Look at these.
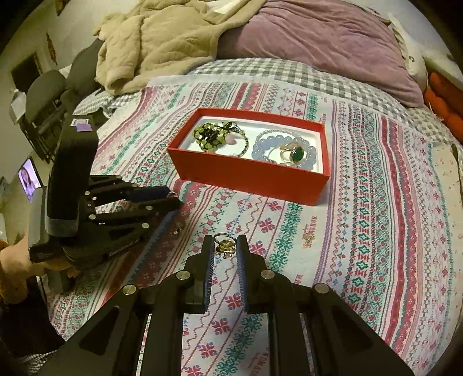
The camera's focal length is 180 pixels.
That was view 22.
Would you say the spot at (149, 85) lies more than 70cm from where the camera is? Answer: no
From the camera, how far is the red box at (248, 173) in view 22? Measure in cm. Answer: Its depth is about 18.8cm.
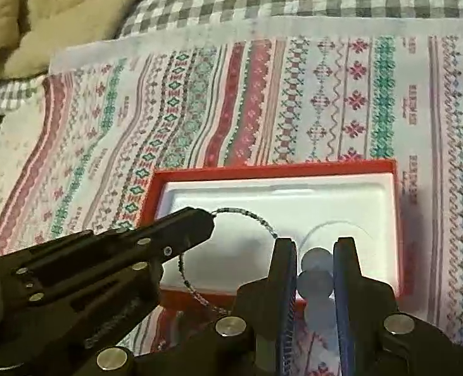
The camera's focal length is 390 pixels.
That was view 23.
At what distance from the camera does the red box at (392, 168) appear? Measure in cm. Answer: It's about 24.4cm away.
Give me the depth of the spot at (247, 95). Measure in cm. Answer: I'd say 37.4cm.
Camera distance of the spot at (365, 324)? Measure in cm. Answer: That's 7.5cm.
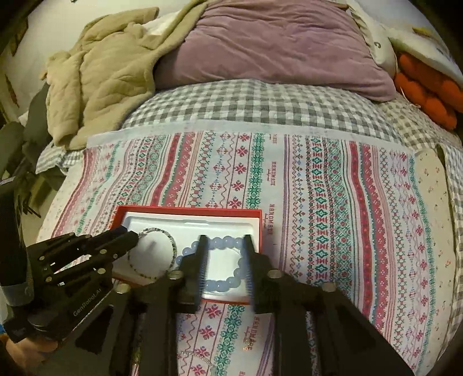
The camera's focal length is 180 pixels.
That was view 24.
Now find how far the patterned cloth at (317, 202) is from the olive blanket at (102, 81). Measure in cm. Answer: Just about 77.0cm.
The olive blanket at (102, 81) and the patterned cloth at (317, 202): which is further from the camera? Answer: The olive blanket, I'd say.
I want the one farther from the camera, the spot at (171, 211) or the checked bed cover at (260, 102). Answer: It would be the checked bed cover at (260, 102).
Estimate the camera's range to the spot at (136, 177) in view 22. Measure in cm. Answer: Estimated at 25.0cm.
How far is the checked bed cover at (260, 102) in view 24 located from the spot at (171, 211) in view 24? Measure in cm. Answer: Approximately 27.9cm.
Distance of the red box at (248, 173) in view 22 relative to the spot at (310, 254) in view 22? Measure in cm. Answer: The distance is about 10.8cm.
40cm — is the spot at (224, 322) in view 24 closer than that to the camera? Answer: yes
